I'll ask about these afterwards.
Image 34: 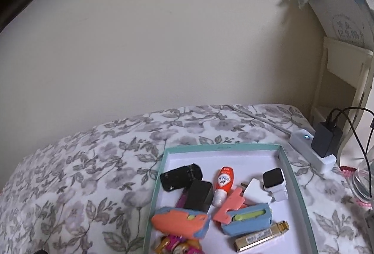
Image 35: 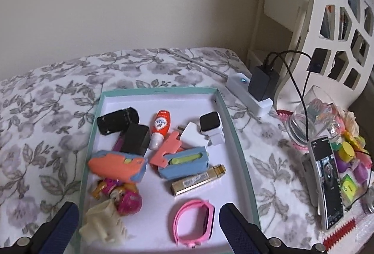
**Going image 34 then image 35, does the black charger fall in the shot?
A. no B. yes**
A. no

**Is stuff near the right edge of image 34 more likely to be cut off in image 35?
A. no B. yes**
A. no

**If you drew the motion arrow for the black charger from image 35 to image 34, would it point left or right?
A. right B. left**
A. right

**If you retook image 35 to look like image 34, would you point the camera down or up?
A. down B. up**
B. up

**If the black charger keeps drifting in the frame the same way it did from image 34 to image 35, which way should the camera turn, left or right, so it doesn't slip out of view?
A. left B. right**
A. left

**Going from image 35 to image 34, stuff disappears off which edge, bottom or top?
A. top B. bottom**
B. bottom

